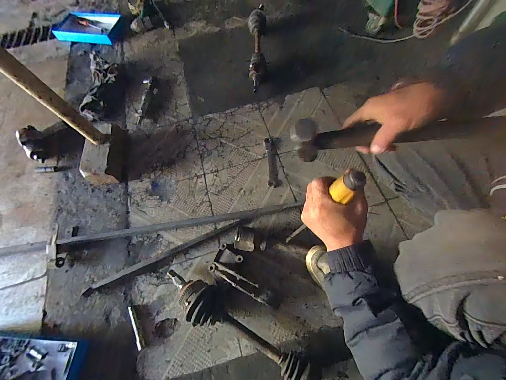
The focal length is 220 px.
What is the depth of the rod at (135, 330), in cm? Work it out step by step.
Endpoints: (129, 306), (140, 350)
Physical size ≈ 13.6 cm
Apparent size = sqrt((140 - 129)^2 + (350 - 306)^2) = 45 px
Distance = focal length * physical size / apparent size = 220 * 13.6 / 45 = 66.5 cm
